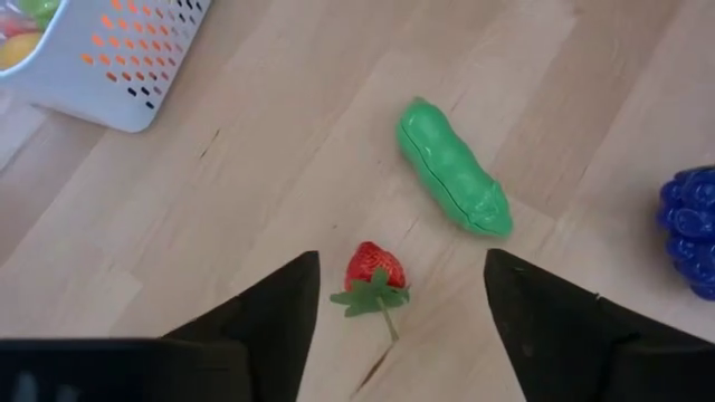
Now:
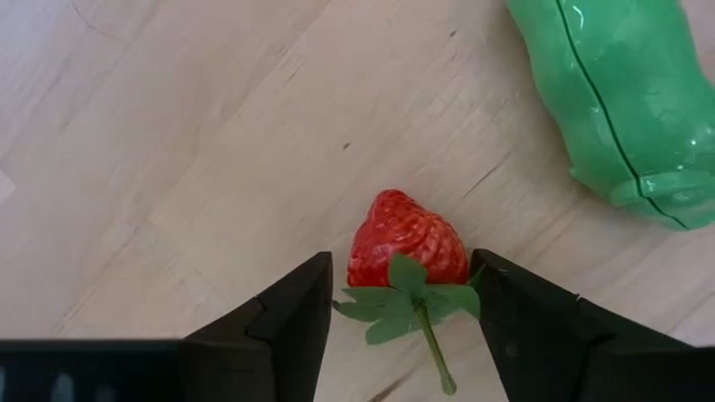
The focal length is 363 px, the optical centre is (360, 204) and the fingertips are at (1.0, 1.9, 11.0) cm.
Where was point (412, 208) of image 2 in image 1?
[376, 248]
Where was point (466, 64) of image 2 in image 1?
[388, 175]
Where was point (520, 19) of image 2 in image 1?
[407, 154]
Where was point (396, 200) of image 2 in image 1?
[368, 246]
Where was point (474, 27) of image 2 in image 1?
[389, 157]
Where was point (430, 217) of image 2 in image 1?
[383, 252]
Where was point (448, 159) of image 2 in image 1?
[389, 223]
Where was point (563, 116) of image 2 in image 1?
[435, 195]
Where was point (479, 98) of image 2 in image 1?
[398, 191]
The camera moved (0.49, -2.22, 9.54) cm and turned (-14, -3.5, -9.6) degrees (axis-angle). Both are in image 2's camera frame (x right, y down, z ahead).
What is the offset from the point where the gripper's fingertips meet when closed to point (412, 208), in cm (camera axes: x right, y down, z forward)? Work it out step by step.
In image 1: (376, 248)
Lens distortion: small
Corrected for the turn = (376, 248) rotated by (14, 3.5, 9.6) degrees = (398, 163)
Disparity in y = 163 - 208 = -45 px
Pixels from centre = 163 - 204 = -41 px
Depth = (focal length * move down - pixels from centre * move ahead) / disparity = (363 * (-2.22) - (-41) * 9.54) / (-45) = (-805.86 - (-391.14)) / (-45) = -414.72 / (-45) = 9.2 cm
Right of the camera = (x - centre x) * depth / focal length = (412 - 360) * 9.2 / 363 = 1.3 cm
Down from the camera = (y - centre y) * depth / focal length = (208 - 204) * 9.2 / 363 = 0.1 cm
From the fingertips = (right, down, depth) - fingertips = (1.3, 0.1, 9.2) - (1.0, 1.9, 11.0) = (0.3, -1.8, -1.8) cm
Between the fingers? no
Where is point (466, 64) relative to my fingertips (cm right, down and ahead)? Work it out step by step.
In image 1: (388, 175)
Lens distortion: small
Corrected for the turn = (388, 175) rotated by (14, 3.5, 9.6) degrees = (425, 89)
Disparity in x = 425 - 466 = -41 px
Pixels from centre = 425 - 360 = 65 px
Depth = (focal length * move right - pixels from centre * move ahead) / disparity = (363 * 0.49 - 65 * 9.54) / (-41) = (177.87 - 620.1) / (-41) = -442.23 / (-41) = 10.8 cm
Right of the camera = (x - centre x) * depth / focal length = (466 - 360) * 10.8 / 363 = 3.2 cm
Down from the camera = (y - centre y) * depth / focal length = (64 - 204) * 10.8 / 363 = -4.2 cm
From the fingertips = (right, down, depth) - fingertips = (3.2, -4.2, 10.8) - (1.0, 1.9, 11.0) = (2.2, -6.1, -0.2) cm
Between the fingers? no
